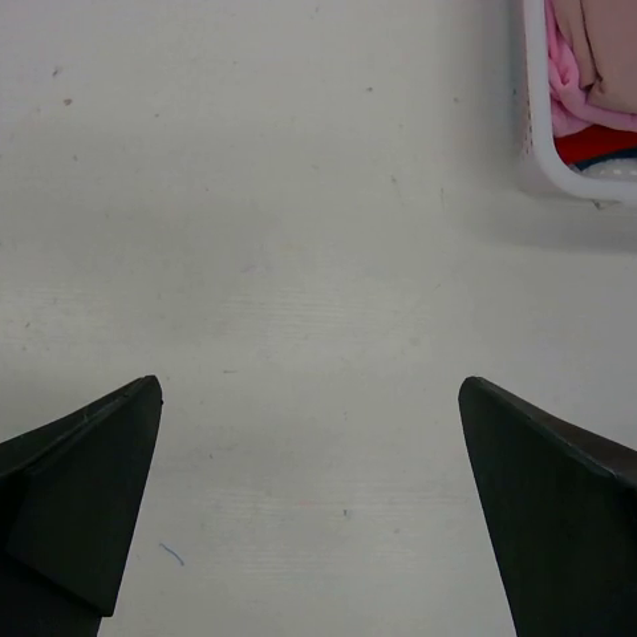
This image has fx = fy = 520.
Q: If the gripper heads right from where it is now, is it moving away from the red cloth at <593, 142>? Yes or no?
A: no
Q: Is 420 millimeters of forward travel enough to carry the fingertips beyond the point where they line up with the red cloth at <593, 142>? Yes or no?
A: yes
